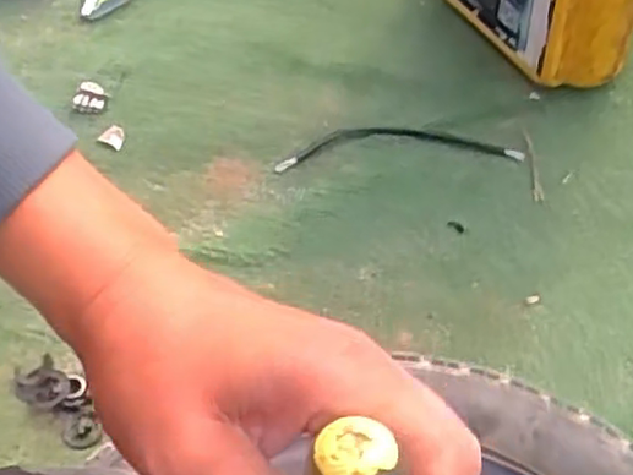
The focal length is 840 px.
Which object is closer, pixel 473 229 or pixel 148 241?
pixel 148 241

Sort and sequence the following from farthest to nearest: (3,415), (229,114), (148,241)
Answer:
(229,114) → (3,415) → (148,241)

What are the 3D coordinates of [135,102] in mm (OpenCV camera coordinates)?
(-160, -119, 745)

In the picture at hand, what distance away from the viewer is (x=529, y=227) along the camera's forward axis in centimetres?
67.1

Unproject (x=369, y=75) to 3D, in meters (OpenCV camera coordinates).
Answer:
(0.049, -0.149, 0.772)

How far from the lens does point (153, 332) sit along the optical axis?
0.916ft

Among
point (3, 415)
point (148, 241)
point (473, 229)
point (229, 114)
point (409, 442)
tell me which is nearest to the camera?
point (409, 442)

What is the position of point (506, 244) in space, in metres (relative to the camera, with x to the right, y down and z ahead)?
(0.150, 0.005, 0.659)

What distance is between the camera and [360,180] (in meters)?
0.69

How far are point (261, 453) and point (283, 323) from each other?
0.04m

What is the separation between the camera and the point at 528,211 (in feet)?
2.24

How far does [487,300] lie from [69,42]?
0.46 meters

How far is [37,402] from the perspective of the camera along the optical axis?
1.921 feet

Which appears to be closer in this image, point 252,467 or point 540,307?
point 252,467

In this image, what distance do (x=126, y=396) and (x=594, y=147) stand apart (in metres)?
0.55

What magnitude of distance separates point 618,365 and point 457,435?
36.4 centimetres

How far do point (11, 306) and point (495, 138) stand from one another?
41.4cm

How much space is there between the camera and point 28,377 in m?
0.60

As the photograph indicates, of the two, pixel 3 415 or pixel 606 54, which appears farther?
pixel 606 54

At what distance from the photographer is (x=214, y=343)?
0.897 feet

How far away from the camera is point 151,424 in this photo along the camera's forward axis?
27.0 centimetres

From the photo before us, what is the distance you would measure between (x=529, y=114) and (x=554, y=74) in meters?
0.04

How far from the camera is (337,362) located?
0.27 meters
